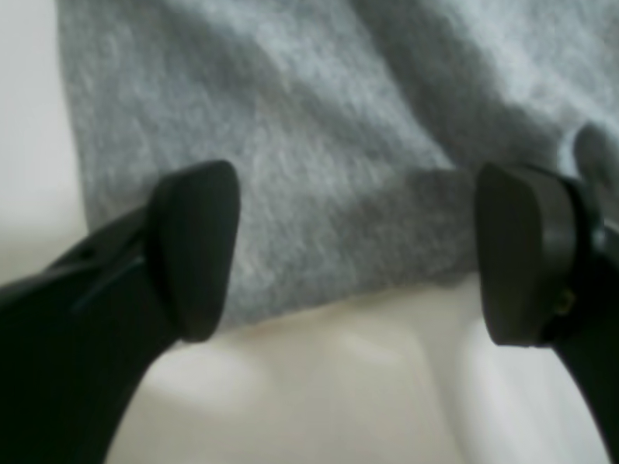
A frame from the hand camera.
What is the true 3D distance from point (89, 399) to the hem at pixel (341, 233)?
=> 0.075 m
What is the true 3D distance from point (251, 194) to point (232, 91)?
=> 0.035 m
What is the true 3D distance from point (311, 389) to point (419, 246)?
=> 0.052 m
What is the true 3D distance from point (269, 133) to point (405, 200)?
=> 0.048 m
